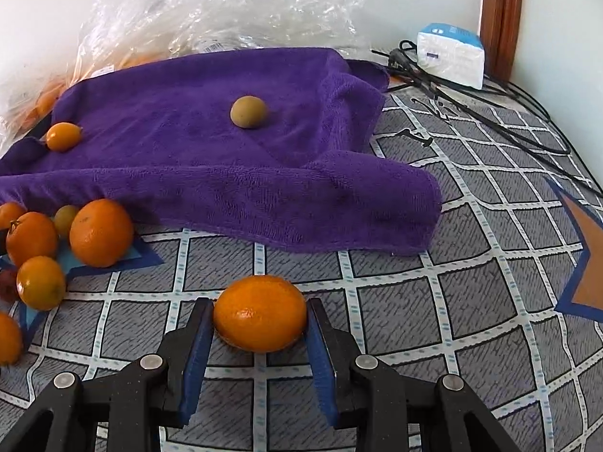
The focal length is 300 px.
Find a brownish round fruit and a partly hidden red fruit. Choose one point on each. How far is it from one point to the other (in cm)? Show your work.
Brownish round fruit: at (248, 112), depth ≈ 20.7 cm
Partly hidden red fruit: at (6, 286), depth ≈ 14.0 cm
Offset across the image ≈ 20.2 cm
Depth offset = 20.7 - 14.0 = 6.7 cm
Straight-line distance = sqrt(offset across the image^2 + depth offset^2) = sqrt(20.2^2 + 6.7^2) = 21.3 cm
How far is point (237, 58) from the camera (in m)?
0.274
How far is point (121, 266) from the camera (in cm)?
16.0
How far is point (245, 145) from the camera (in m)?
0.203
